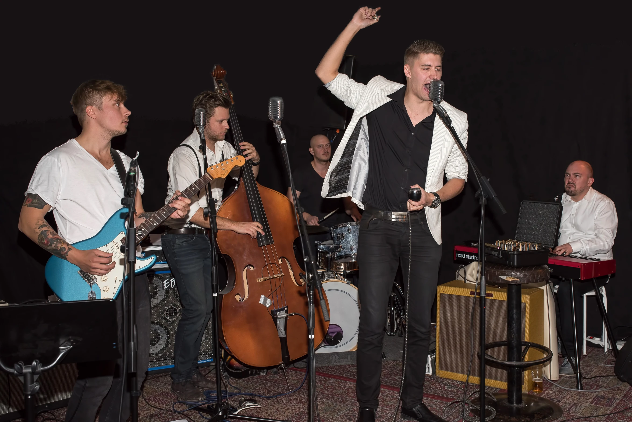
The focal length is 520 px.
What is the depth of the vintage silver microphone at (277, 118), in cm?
237.9
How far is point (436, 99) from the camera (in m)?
2.500
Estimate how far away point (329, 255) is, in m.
4.652
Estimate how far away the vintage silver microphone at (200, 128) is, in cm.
303.5
